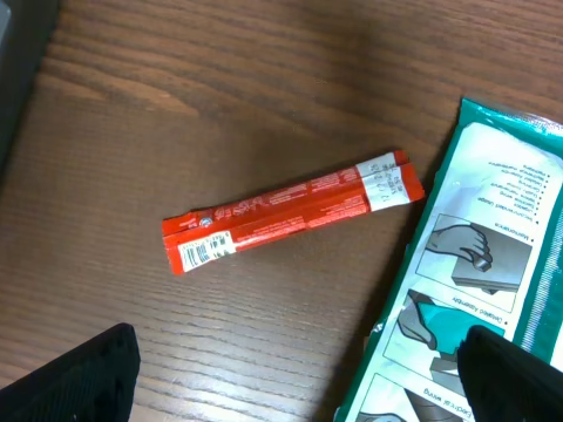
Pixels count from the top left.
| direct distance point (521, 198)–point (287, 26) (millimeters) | 177 |
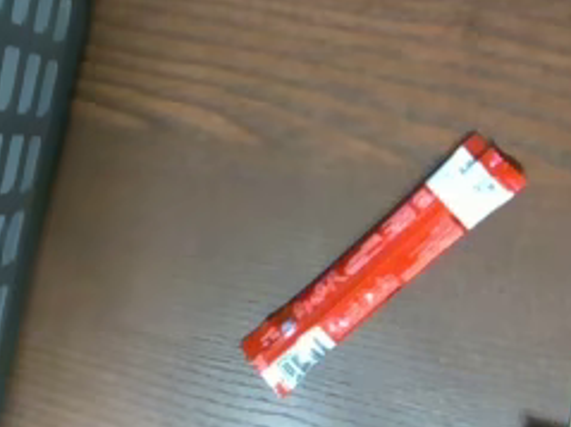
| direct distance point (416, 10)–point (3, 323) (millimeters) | 254 |
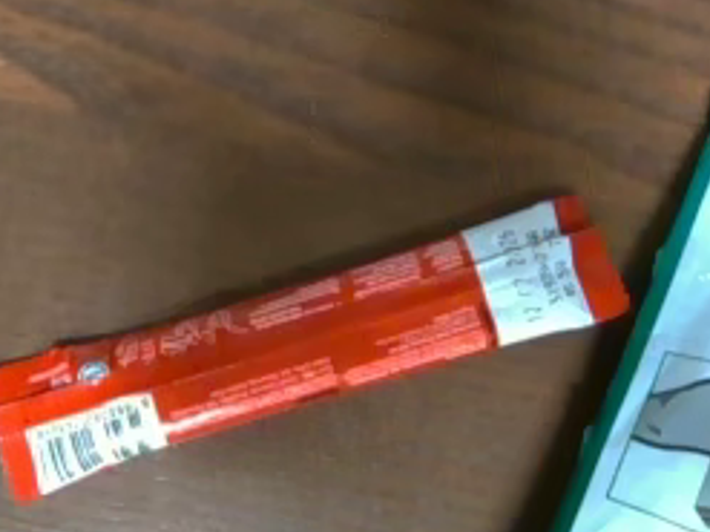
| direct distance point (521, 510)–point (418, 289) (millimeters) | 61 |
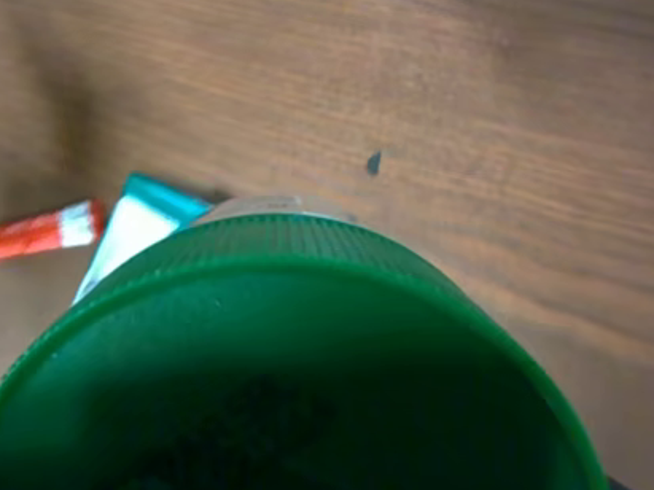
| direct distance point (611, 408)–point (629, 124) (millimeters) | 182 |
